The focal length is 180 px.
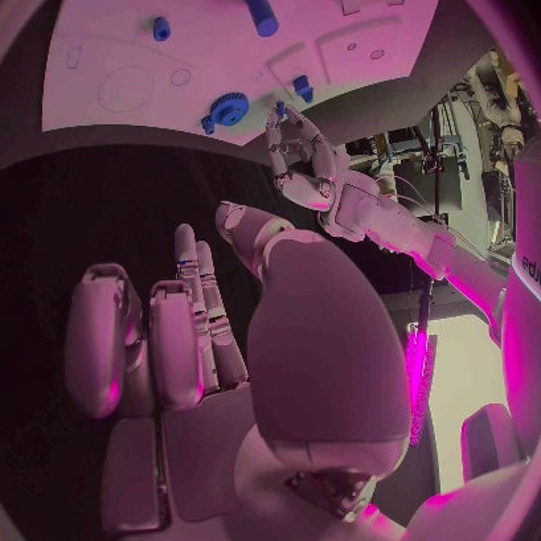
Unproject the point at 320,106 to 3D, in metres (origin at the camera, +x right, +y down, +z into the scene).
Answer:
(0.115, -0.285, 0.321)

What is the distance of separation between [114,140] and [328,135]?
56.4 cm

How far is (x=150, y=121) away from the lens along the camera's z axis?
0.177 meters

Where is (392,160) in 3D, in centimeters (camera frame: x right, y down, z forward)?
(89.2, -64.2, 104.7)

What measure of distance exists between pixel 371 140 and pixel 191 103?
182.3cm

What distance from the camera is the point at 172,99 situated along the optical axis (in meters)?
0.165

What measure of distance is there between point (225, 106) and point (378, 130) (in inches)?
22.76

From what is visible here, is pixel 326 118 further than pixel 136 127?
Yes

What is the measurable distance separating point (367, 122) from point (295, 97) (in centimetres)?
32.7

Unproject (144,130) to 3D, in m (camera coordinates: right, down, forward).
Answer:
(-0.178, -0.170, 0.188)

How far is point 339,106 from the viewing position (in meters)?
0.328

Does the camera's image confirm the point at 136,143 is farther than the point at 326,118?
No

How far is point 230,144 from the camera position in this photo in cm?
38.3

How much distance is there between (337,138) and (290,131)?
0.257 metres

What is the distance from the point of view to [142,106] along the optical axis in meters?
0.146

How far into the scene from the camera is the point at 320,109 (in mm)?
331

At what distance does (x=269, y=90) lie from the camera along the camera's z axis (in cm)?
22.3

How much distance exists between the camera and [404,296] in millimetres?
1875

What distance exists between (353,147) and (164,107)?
1850 mm

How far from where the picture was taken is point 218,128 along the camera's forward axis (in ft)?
0.932
